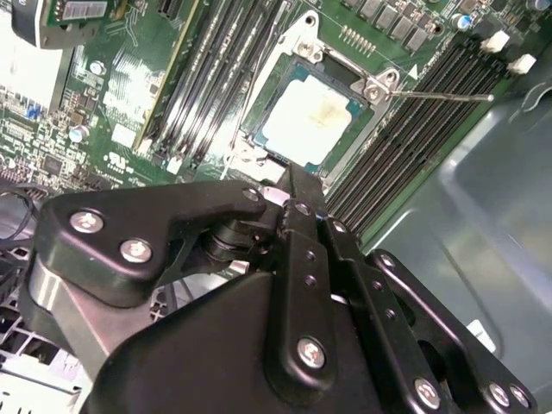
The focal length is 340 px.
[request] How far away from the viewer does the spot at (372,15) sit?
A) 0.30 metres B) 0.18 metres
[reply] B)
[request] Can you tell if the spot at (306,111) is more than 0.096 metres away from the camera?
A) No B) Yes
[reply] B)
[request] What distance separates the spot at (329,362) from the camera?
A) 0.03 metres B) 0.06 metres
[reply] B)
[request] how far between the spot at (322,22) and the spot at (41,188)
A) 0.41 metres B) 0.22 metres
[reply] B)
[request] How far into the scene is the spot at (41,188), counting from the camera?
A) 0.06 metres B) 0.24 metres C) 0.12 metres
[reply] B)
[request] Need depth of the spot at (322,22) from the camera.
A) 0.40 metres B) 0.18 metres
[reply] B)
